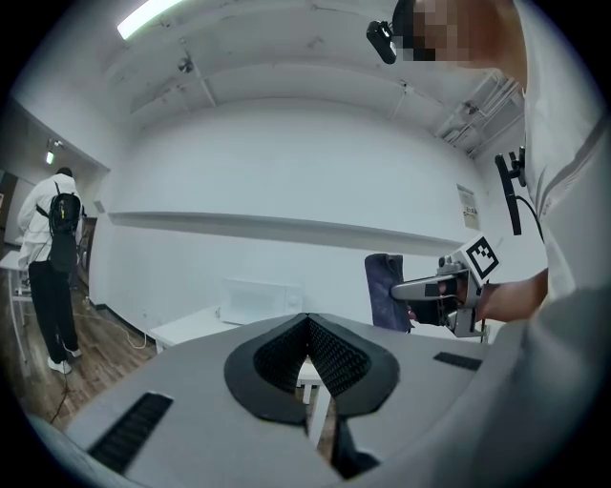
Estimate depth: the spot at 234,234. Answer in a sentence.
It's 49.2 inches away.
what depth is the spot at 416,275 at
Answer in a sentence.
I'd estimate 47.8 inches.
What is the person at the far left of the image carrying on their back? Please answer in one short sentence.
The person is carrying a black backpack.
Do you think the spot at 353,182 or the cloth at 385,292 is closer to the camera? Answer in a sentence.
It's the cloth at 385,292.
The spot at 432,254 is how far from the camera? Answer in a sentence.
I'd say 49.5 inches.
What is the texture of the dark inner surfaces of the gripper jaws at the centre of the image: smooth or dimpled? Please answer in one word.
Dimpled
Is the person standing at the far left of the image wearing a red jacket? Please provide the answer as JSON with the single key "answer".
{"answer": "no"}
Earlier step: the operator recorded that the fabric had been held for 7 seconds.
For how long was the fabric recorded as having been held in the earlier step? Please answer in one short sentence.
The fabric was recorded as having been held for 7 seconds.
